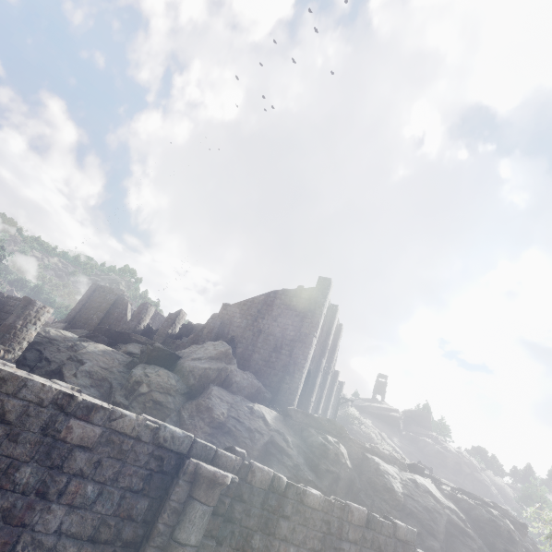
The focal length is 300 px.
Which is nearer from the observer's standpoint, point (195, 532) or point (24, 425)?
point (24, 425)

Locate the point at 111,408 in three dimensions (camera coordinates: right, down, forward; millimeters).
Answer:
(-3285, 2677, 5797)

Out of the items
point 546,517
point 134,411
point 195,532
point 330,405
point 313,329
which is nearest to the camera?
point 195,532

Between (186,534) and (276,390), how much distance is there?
19201 mm

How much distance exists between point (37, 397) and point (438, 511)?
67.3ft

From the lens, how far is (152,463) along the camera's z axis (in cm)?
588

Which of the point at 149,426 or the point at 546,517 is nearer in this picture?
the point at 149,426

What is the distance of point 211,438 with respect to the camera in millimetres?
15315

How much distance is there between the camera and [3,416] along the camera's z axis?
15.9 feet

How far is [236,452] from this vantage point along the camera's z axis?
6934mm

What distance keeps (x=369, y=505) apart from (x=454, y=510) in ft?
17.5

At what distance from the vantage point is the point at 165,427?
6109 millimetres

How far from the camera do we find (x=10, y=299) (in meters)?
20.1

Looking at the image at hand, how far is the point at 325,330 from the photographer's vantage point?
3022 centimetres

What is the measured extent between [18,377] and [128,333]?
24.9 m

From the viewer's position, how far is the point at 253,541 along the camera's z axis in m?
6.66

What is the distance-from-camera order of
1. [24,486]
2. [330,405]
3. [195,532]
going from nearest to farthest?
[24,486], [195,532], [330,405]

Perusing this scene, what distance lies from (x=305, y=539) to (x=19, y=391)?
7285 millimetres

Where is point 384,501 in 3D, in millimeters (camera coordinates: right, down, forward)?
(5869, 12360, 16066)

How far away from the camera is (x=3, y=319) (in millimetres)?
18850

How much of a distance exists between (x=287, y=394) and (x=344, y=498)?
315 inches

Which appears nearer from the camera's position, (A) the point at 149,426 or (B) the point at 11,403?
(B) the point at 11,403

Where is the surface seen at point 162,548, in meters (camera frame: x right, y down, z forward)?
(-2.10, 5.08, 5.39)
